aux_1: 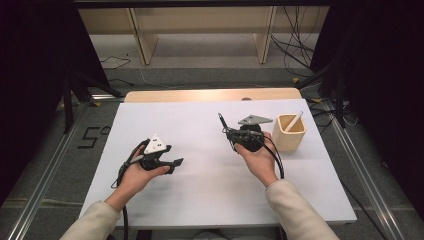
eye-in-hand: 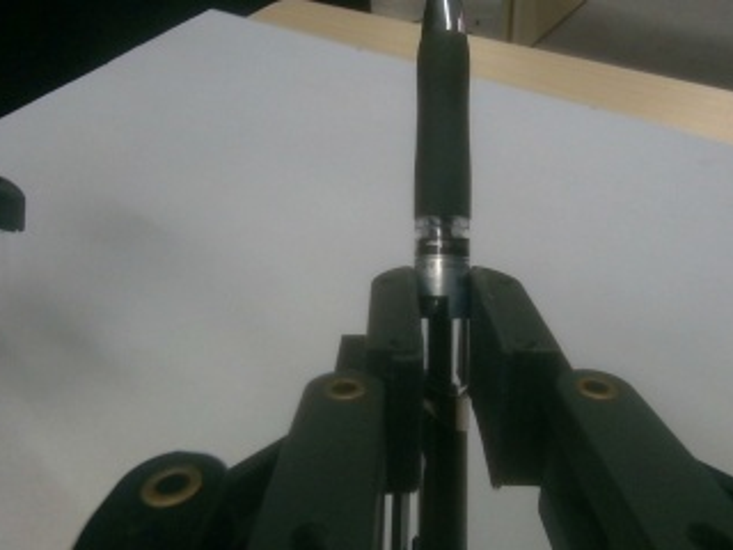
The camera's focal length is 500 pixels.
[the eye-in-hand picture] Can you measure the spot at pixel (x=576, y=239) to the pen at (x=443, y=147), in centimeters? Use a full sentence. The distance separating the spot at pixel (x=576, y=239) and the pen at (x=443, y=147) is roughly 18.2 cm.
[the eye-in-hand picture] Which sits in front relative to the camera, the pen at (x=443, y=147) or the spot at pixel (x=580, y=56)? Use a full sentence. Between the spot at pixel (x=580, y=56) and the pen at (x=443, y=147), the nearer to the camera turns out to be the pen at (x=443, y=147).
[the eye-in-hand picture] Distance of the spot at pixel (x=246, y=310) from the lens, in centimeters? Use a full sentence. From where the picture was taken, the spot at pixel (x=246, y=310) is about 24.6 cm away.
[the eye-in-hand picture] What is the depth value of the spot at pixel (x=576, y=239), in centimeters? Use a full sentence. The spot at pixel (x=576, y=239) is at a depth of 24.6 cm.
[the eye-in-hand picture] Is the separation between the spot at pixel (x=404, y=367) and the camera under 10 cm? Yes
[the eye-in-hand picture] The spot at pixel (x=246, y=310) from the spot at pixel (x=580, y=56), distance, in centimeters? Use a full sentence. The vector from the spot at pixel (x=246, y=310) to the spot at pixel (x=580, y=56) has a length of 175.9 cm.
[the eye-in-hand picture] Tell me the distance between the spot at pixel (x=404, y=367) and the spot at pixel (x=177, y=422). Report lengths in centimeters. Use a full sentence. Measured point to point, the spot at pixel (x=404, y=367) and the spot at pixel (x=177, y=422) are 17.1 cm apart.
